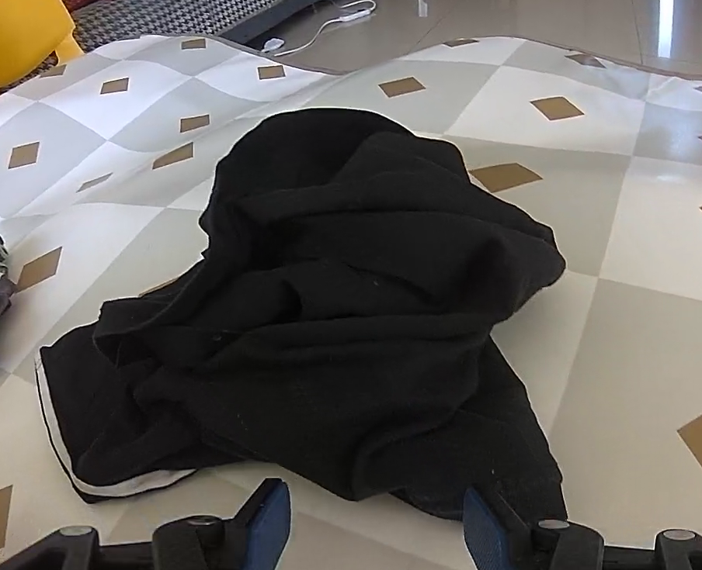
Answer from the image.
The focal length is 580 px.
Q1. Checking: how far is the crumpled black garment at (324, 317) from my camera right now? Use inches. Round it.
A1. 9 inches

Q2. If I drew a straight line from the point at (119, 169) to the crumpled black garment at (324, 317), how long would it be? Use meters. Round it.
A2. 0.58 meters

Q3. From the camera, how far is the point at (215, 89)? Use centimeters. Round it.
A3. 87 centimeters

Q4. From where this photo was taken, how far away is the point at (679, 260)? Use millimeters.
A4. 314 millimeters

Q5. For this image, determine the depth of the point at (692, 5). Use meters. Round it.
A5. 1.85 meters

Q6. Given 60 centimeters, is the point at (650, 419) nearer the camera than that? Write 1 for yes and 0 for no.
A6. 1

